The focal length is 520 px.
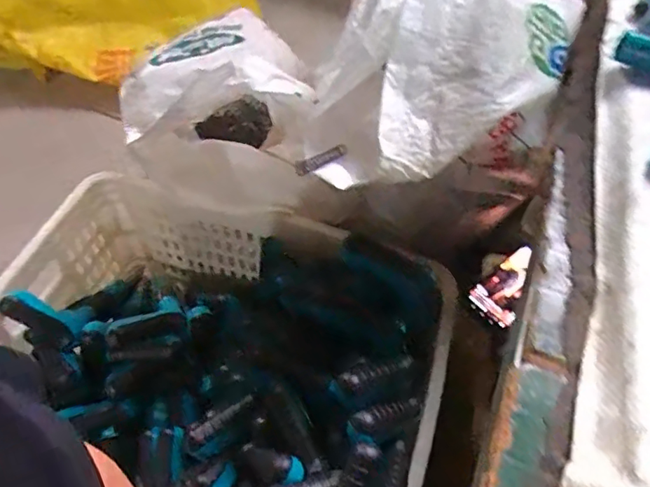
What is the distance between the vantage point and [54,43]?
1338 millimetres

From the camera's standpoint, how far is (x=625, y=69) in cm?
53.0

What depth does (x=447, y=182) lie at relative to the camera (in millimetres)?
641

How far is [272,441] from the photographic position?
1.964 feet

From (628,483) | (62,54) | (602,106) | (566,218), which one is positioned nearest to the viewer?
(628,483)

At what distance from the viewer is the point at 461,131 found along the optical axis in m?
0.491

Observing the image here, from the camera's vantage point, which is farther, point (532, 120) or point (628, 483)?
point (532, 120)

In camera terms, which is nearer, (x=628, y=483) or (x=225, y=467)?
(x=628, y=483)

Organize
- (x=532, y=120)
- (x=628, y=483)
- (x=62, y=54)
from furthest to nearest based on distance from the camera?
(x=62, y=54) > (x=532, y=120) > (x=628, y=483)

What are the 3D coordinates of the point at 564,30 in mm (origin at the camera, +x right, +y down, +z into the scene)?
(257, -229, 558)

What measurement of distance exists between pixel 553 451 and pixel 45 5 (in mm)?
1534

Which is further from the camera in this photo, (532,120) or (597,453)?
(532,120)

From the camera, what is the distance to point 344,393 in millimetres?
581

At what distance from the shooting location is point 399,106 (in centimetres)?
48.5

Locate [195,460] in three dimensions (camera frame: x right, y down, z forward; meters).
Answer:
(-0.152, 0.254, 0.609)

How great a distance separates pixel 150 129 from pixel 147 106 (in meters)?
0.055

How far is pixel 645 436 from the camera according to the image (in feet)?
1.007

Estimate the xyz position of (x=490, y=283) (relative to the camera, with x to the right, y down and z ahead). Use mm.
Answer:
(248, 60, 778)

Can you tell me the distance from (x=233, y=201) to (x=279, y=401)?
0.319 m

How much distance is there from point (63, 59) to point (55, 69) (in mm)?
39

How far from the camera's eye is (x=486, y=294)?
2.548 ft

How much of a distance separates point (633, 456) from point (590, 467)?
25mm

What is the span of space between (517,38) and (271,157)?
1.288 feet
